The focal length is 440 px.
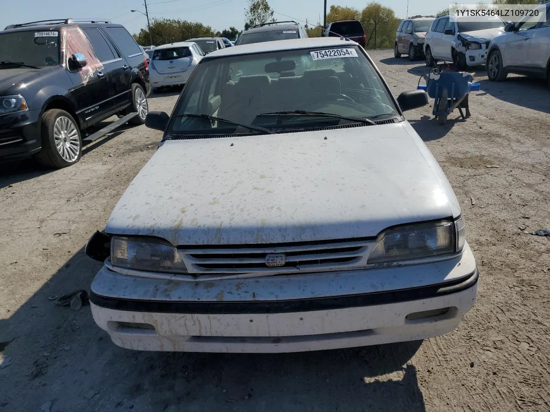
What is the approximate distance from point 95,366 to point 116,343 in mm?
443

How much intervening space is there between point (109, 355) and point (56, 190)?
11.7 ft

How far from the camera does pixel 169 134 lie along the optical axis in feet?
10.4

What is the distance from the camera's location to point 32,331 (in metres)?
2.90

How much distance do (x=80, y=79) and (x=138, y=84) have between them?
2103 mm

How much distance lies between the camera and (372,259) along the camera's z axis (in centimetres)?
202

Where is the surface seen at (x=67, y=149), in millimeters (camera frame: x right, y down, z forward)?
(-3041, -822, 6422)

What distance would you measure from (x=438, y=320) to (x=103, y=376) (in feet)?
5.92

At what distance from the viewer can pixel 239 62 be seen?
3580 mm

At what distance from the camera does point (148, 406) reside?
2209 mm

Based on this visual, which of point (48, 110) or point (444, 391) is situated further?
point (48, 110)

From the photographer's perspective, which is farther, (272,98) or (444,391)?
(272,98)

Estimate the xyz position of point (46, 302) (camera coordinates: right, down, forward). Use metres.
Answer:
(-1.68, 0.71, 3.21)

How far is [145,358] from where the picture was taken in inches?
101

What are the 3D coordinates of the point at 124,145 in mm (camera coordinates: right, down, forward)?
(-2598, -1049, 7555)

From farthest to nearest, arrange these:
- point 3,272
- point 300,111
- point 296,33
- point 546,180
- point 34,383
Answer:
point 296,33, point 546,180, point 3,272, point 300,111, point 34,383

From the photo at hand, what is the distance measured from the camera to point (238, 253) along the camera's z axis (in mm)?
2008

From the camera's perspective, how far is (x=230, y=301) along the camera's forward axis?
1967 mm

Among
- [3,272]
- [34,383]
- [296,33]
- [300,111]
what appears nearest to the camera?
[34,383]

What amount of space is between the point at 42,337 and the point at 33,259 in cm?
131

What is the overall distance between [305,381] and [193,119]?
77.4 inches

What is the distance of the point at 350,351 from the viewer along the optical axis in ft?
8.11
